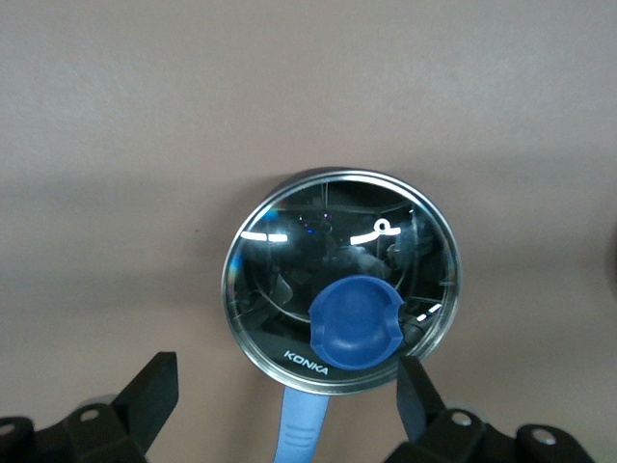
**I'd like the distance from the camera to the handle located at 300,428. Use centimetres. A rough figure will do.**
29 cm

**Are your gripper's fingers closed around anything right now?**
No, they're empty.

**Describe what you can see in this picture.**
A round glass lid with a metal rim, a blue knob and the word KONKA lies on a plain beige surface with a light blue handle sticking out below it, and black gripper fingers show at the bottom corners.

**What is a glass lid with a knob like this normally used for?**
Covering a pot or pan

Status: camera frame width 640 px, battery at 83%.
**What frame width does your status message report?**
The reported frame width is 640 px.

